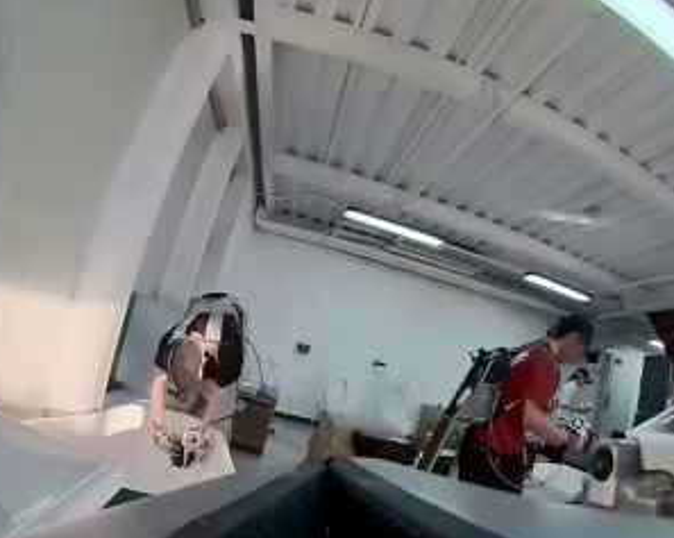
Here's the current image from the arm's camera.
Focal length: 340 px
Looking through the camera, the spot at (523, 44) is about 4.9 ft away.
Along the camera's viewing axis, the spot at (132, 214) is 4.2 ft out.
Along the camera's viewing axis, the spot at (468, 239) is 11.9 ft out.
